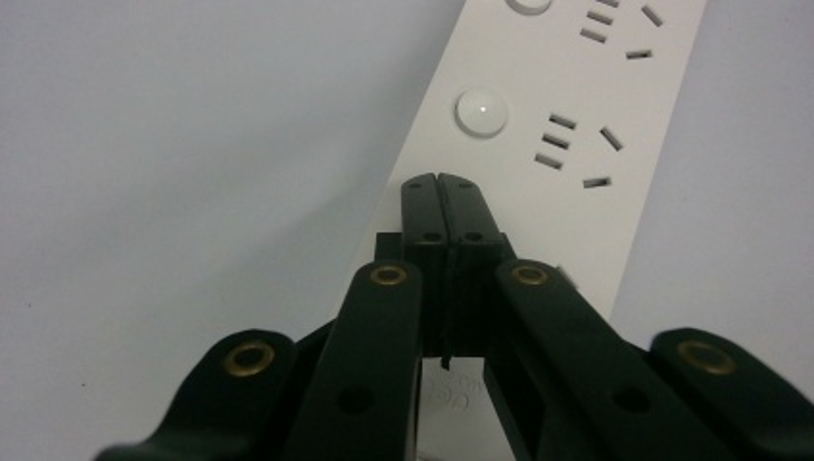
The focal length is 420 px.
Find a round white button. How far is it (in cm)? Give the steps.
Position in the image: (482, 110)
Endpoints: (455, 113), (507, 113)
Apparent size = 507 − 455 = 52 px
True size ≈ 1.5 cm
Distance = focal length × true size ÷ apparent size = 420 × 1.5 ÷ 52 = 12.1 cm
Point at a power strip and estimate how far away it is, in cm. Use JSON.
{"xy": [540, 121], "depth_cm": 11.8}
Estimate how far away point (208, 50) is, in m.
0.15
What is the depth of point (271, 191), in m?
0.14
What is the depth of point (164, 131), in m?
0.15
